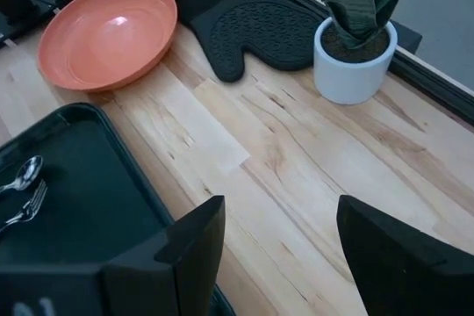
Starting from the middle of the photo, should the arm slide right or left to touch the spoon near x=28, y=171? left
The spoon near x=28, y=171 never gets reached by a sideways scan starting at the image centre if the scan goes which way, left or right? right
